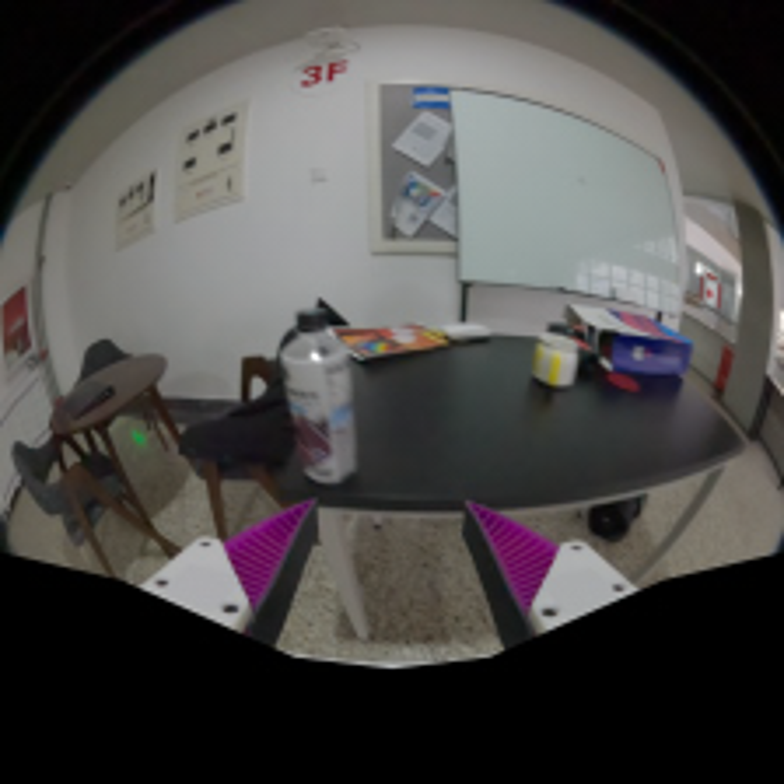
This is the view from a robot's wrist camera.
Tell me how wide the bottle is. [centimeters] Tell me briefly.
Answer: About 6.3 cm, judging by the image.
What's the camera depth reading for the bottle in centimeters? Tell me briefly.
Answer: About 27.3 cm.
